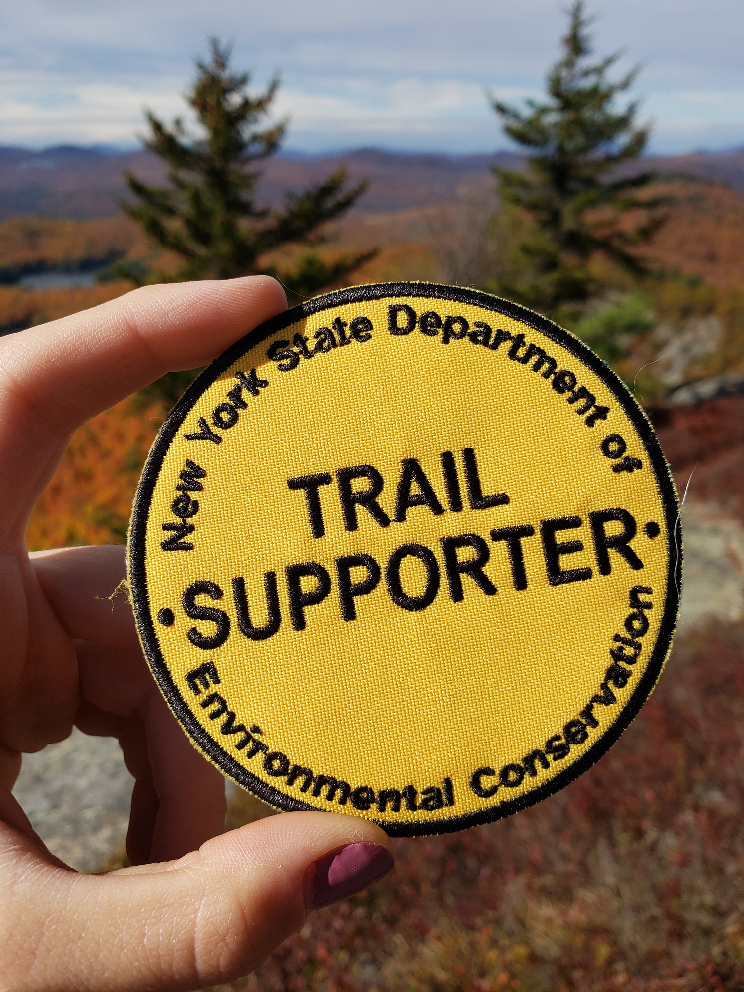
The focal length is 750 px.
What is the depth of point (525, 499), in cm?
10.2
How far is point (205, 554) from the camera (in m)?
0.10
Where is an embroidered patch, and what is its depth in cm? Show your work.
Position in the image: (406, 556)
Edge pixels: (137, 616), (672, 501)
Span in pixels = sqrt((672 - 137)**2 + (616 - 501)**2) = 547 px
Physical span ~ 7.5 cm
Depth = focal length * physical span / span in pixels = 750 * 7.5 / 547 = 10.3 cm
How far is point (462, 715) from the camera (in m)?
0.10
